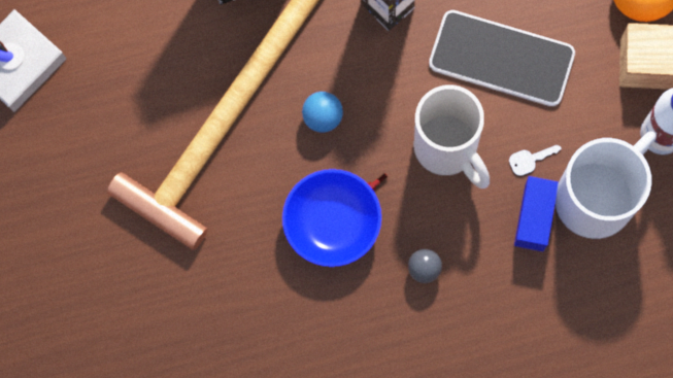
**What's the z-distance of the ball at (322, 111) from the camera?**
The camera is separated from the ball at (322, 111) by 143 centimeters.

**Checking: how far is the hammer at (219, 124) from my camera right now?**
Measured from the camera, the hammer at (219, 124) is 145 centimeters away.

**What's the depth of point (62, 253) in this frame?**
Point (62, 253) sits 145 centimeters from the camera.

